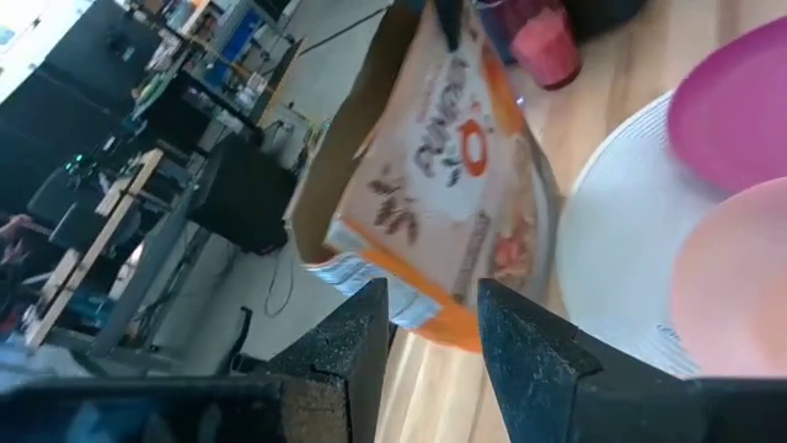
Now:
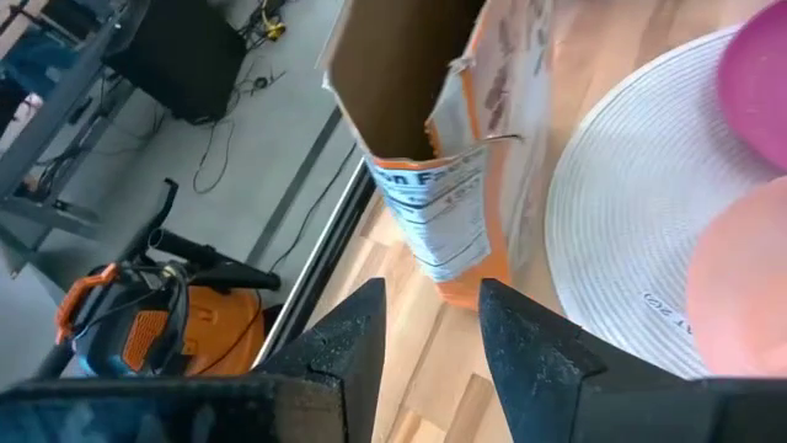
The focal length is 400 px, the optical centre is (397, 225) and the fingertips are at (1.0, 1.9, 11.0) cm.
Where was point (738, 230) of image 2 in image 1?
[708, 245]
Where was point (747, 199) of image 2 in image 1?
[708, 217]
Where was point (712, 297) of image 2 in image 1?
[706, 314]
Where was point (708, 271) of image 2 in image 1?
[691, 286]
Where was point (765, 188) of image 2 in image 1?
[722, 206]
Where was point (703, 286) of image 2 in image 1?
[690, 301]
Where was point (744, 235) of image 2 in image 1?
[713, 252]
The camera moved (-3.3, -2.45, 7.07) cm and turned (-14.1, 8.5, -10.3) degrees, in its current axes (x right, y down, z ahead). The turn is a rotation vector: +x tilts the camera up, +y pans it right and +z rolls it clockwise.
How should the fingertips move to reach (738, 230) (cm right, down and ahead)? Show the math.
Match in image 1: (708, 245)
Lens distortion: small
Without the rotation = (708, 245) rotated by (14.1, -8.5, 10.3) degrees = (623, 195)
Disparity in x = 623 - 738 = -115 px
Pixels from centre = 623 - 397 = 226 px
Depth = (focal length * move right - pixels from centre * move ahead) / disparity = (400 * (-3.3) - 226 * 7.07) / (-115) = (-1320 - 1597.82) / (-115) = -2917.82 / (-115) = 25.4 cm
Right of the camera ~ 22.0 cm
Down from the camera ~ 0.4 cm
From the fingertips = (right, down, depth) - fingertips = (22.0, 0.4, 25.4) - (1.0, 1.9, 11.0) = (21.0, -1.5, 14.4) cm
Is that point where the fingertips would close? no
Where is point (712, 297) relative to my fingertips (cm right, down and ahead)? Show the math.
Match in image 1: (706, 314)
Lens distortion: small
Without the rotation = (706, 314) rotated by (14.1, -8.5, 10.3) degrees = (602, 253)
Disparity in x = 602 - 712 = -110 px
Pixels from centre = 602 - 397 = 205 px
Depth = (focal length * move right - pixels from centre * move ahead) / disparity = (400 * (-3.3) - 205 * 7.07) / (-110) = (-1320 - 1449.35) / (-110) = -2769.35 / (-110) = 25.2 cm
Right of the camera ~ 20.2 cm
Down from the camera ~ 4.6 cm
From the fingertips = (right, down, depth) - fingertips = (20.2, 4.6, 25.2) - (1.0, 1.9, 11.0) = (19.2, 2.7, 14.2) cm
Is that point where the fingertips would close? no
